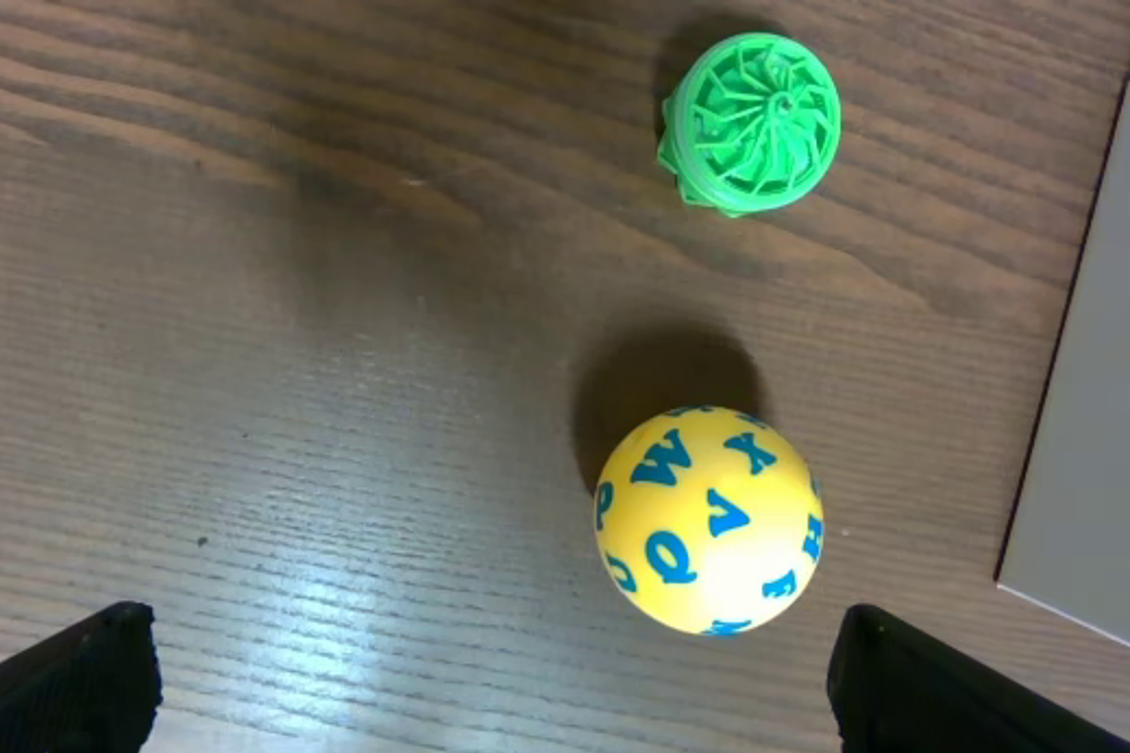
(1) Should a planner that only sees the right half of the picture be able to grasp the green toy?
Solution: yes
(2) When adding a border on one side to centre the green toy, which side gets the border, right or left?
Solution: right
